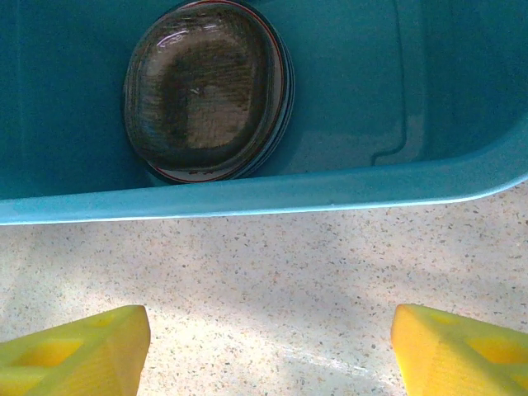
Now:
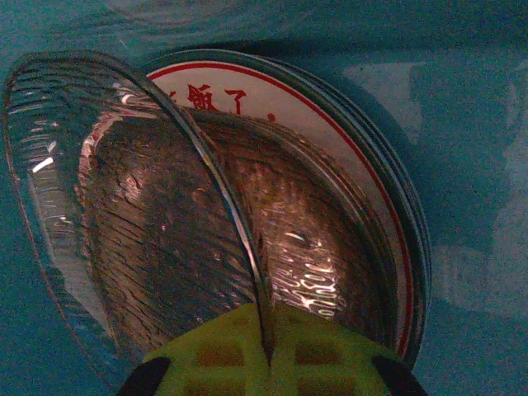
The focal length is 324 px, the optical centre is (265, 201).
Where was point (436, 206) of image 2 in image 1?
[294, 50]
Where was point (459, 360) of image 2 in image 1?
[318, 116]
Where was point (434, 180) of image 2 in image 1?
[291, 40]
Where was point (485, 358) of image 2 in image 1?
[327, 109]
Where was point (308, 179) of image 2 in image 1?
[237, 16]
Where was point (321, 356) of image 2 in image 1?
on the gripper
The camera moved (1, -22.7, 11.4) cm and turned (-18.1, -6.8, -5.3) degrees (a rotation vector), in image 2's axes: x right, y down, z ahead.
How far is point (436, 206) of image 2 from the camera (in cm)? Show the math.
Same point in image 1: (294, 50)
Lens distortion: small
Without the rotation = (294, 50) rotated by (18.1, 6.8, 5.3) degrees = (369, -101)
Disparity in y = -101 - 206 = -307 px
Pixels from centre = -101 - 201 = -302 px
Depth = (focal length · move down - pixels from centre · move ahead) / disparity = (324 · (-22.7) - (-302) · 11.4) / (-307) = (-7354.8 - (-3442.8)) / (-307) = -3912 / (-307) = 12.7 cm
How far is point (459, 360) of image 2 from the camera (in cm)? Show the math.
Same point in image 1: (318, 116)
Lens distortion: small
Without the rotation = (318, 116) rotated by (18.1, 6.8, 5.3) degrees = (384, -4)
Disparity in y = -4 - 360 = -364 px
Pixels from centre = -4 - 201 = -205 px
Depth = (focal length · move down - pixels from centre · move ahead) / disparity = (324 · (-22.7) - (-205) · 11.4) / (-364) = (-7354.8 - (-2337)) / (-364) = -5017.8 / (-364) = 13.8 cm
